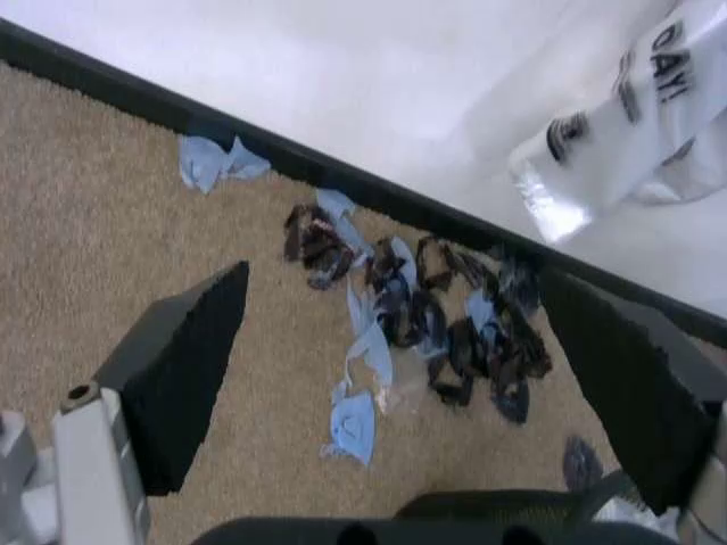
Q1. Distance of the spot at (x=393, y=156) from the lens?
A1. 16.8in.

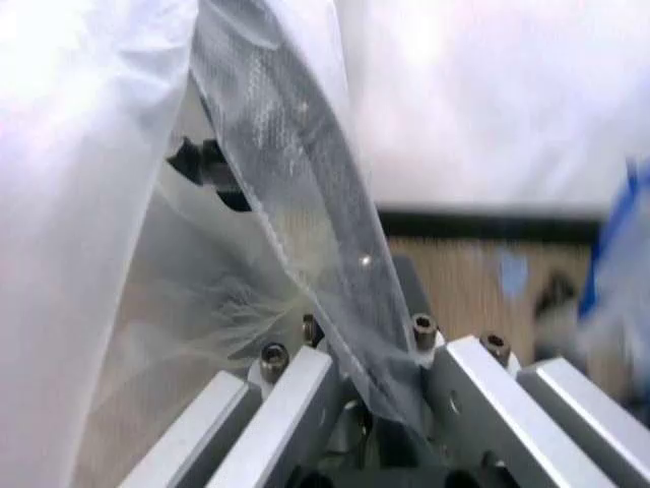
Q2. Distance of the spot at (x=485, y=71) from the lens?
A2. 13.3in.

